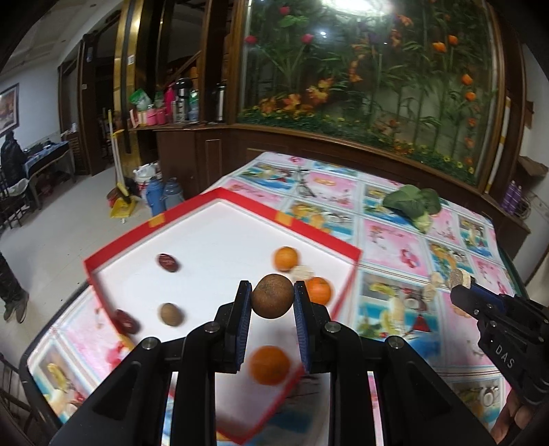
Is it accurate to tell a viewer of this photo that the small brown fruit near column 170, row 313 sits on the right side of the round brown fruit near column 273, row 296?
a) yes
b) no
b)
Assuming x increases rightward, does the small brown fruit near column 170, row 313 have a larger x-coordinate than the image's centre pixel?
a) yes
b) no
b)
